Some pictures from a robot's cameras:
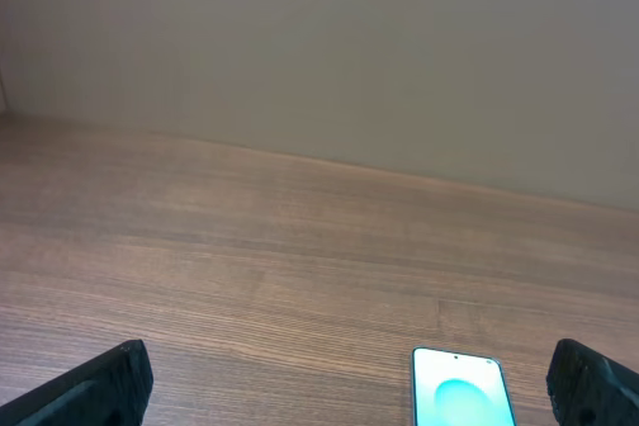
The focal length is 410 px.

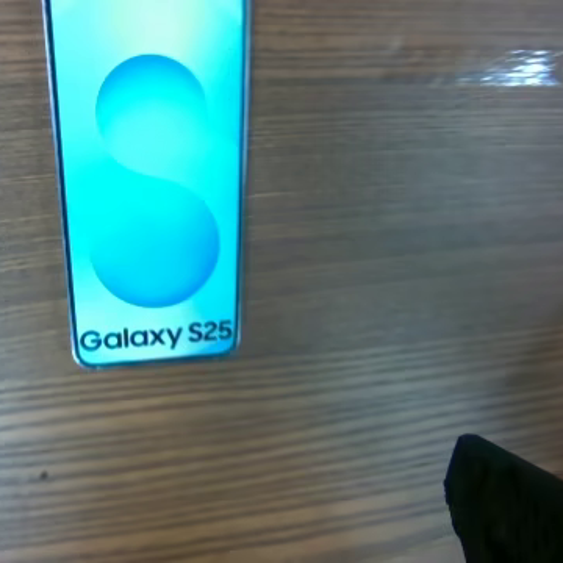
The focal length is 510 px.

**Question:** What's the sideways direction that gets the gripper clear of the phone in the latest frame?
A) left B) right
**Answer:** B

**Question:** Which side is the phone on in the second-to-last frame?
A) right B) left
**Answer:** A

